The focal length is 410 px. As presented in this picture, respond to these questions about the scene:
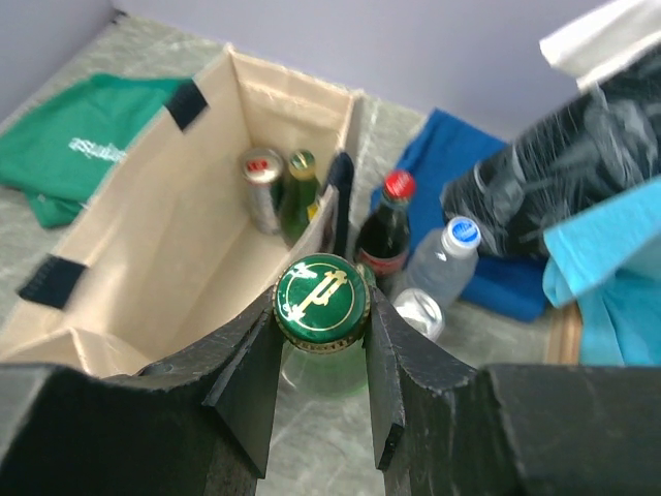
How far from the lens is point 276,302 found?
0.406 ft

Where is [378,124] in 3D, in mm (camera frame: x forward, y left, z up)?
(696, -69, 208)

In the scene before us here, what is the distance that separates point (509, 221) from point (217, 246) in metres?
0.364

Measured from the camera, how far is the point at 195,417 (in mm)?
61

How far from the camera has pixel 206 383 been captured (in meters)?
0.067

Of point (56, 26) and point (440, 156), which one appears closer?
point (440, 156)

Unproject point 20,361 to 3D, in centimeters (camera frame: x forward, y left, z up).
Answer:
(28.0, 22.2, -8.0)

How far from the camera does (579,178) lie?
331mm

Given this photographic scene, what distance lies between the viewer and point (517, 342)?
0.535 metres

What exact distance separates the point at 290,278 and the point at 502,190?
327 mm

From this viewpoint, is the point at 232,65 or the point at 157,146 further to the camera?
the point at 232,65

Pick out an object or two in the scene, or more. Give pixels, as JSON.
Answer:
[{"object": "green bottle", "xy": [328, 374]}]

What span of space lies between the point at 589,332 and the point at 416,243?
0.236m

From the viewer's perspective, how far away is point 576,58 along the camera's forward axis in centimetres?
31.5

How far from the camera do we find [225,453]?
0.077 meters

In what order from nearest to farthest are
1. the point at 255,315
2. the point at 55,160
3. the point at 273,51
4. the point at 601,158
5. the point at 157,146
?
1. the point at 255,315
2. the point at 601,158
3. the point at 157,146
4. the point at 55,160
5. the point at 273,51

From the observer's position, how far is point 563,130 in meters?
0.317

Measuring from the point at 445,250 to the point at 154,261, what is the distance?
0.289m
